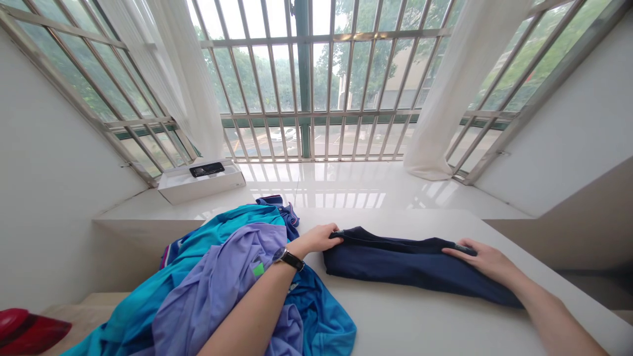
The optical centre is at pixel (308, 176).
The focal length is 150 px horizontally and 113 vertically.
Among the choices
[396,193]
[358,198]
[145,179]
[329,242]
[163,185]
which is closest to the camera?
[329,242]

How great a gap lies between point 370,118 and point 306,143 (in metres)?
0.466

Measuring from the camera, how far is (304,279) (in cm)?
32.5

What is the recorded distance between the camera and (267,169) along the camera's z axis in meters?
1.272

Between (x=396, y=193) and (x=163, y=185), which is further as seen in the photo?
(x=396, y=193)

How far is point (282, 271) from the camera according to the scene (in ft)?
0.896

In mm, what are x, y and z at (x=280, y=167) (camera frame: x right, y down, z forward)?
(-228, -101, 1248)

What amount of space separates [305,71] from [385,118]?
1.911ft

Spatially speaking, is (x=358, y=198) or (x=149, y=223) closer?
(x=149, y=223)

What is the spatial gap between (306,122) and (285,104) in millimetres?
199

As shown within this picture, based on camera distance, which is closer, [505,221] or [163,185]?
[505,221]

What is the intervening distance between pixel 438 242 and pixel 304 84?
1093 mm

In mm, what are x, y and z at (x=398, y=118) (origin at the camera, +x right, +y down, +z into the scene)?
(580, -493, 979)

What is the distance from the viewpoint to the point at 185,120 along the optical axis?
942 millimetres

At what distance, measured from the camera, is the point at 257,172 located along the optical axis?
1307 millimetres

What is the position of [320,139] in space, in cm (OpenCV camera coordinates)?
(8.8, -35.2, 108.3)

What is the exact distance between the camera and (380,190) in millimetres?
1342

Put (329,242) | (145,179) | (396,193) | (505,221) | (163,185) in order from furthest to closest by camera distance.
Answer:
(396,193), (145,179), (163,185), (505,221), (329,242)

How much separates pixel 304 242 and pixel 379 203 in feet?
4.290

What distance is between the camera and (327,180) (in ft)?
4.320

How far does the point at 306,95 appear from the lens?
900 millimetres

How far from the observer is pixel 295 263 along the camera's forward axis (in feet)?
0.996

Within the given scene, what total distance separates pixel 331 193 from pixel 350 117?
0.863 meters
